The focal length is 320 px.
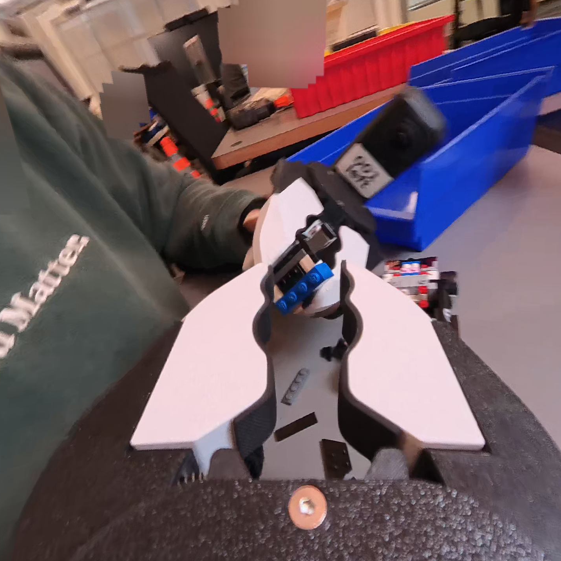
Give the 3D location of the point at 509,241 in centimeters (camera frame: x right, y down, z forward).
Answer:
(23.5, -4.0, 30.2)

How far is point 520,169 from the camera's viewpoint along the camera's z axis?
0.398m

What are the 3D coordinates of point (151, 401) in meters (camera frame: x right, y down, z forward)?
(-0.028, 0.027, 0.073)

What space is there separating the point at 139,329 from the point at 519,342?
0.309 metres

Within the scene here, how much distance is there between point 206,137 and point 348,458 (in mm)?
1204

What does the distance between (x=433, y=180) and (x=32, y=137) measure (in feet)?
1.176

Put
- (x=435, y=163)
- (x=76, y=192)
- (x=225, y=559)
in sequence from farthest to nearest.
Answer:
(x=76, y=192) → (x=435, y=163) → (x=225, y=559)

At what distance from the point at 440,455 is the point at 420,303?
224mm

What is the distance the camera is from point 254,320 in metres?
0.095

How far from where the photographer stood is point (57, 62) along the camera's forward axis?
5333mm

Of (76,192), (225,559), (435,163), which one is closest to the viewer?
(225,559)

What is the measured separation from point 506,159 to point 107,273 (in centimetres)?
47.0

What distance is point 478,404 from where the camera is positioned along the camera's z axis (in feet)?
0.215

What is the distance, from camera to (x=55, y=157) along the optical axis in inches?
11.94

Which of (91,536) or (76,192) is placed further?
(76,192)

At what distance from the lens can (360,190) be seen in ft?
0.868

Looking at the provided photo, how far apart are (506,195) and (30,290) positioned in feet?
1.577

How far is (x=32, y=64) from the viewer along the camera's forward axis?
70.4cm

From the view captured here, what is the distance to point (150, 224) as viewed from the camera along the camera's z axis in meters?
0.404

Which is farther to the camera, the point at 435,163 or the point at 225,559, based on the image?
the point at 435,163

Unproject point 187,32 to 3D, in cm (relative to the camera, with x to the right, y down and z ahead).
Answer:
(-129.3, -354.8, 472.7)

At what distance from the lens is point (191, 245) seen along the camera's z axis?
0.408 meters

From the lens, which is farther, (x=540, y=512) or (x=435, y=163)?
(x=435, y=163)
